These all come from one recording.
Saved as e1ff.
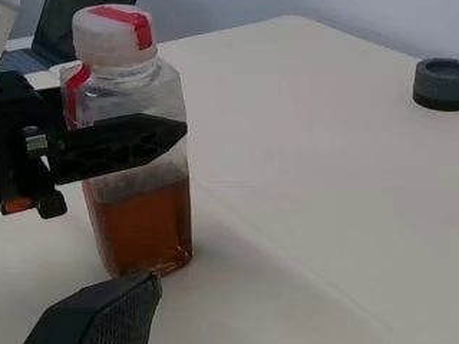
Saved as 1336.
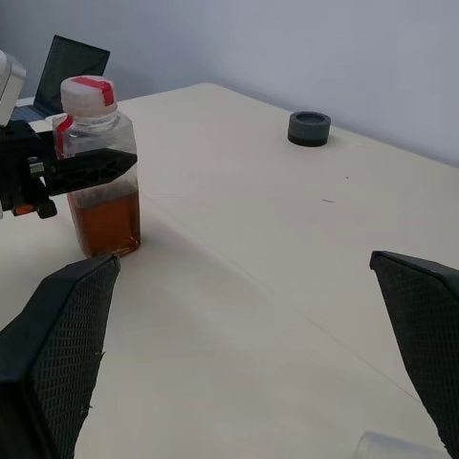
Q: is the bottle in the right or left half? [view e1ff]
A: left
